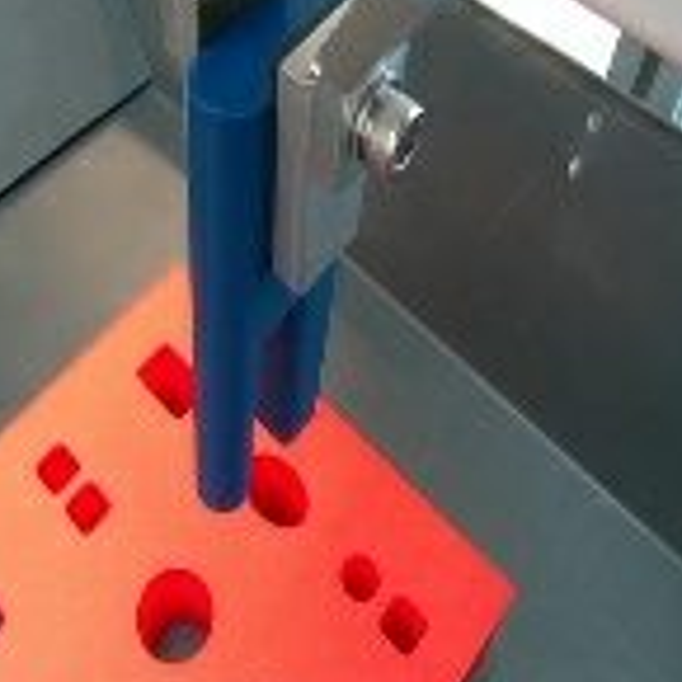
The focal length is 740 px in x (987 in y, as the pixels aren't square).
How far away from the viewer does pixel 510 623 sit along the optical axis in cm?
40.1

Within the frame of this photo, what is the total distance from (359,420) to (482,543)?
0.287ft

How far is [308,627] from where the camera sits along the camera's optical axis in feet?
1.096

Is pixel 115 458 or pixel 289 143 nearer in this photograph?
pixel 289 143

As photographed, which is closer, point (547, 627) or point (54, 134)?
point (547, 627)

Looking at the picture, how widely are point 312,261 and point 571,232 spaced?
0.306 meters

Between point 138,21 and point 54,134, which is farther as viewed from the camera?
point 138,21

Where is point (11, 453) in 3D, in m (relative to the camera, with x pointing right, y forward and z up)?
(-0.169, 0.358, -0.044)

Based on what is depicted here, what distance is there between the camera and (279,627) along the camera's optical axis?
1.090 ft

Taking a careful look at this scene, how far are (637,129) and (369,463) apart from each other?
0.178 m

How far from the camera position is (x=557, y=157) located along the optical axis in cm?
40.7

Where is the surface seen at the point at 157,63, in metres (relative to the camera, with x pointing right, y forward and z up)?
(-0.146, 0.573, 0.166)

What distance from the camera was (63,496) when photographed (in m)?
0.350

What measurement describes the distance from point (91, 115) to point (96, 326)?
15.6cm

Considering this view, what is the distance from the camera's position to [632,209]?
0.392 meters

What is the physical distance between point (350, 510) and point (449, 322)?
149mm

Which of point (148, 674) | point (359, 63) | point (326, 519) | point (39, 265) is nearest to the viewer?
point (359, 63)

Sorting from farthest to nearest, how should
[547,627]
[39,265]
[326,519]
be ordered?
[39,265], [547,627], [326,519]

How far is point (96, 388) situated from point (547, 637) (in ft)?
0.847

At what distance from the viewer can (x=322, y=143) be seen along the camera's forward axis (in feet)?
0.384

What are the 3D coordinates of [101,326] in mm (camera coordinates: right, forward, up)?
(-156, 464, 7)

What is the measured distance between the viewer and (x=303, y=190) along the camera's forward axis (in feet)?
0.415

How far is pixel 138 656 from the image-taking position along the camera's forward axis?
0.318 metres
